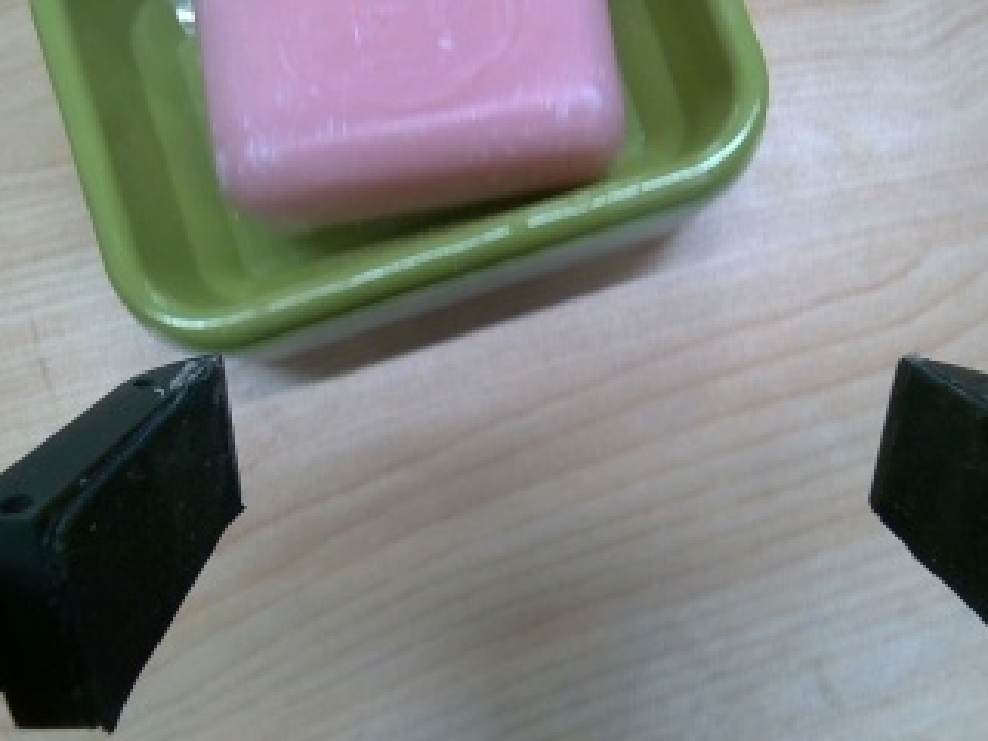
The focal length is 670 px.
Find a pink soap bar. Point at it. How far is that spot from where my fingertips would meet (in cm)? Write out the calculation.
Where the fingertips would meet: at (542, 415), depth ≈ 11.4 cm
Pink soap bar: at (396, 106), depth ≈ 11.5 cm
Forward = object depth - fingertip depth = 11.5 - 11.4 = 0.1 cm
Right of the fingertips ≈ -2.5 cm
Down from the fingertips ≈ -5.3 cm
Total distance = √(forward² + right² + down²) = √(0.1² + (-2.5)² + (-5.3)²) = 5.9 cm
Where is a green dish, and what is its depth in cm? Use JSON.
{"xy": [214, 267], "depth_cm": 14.6}
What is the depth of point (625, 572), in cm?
15.5
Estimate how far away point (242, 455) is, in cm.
15.7
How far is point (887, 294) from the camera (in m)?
0.158
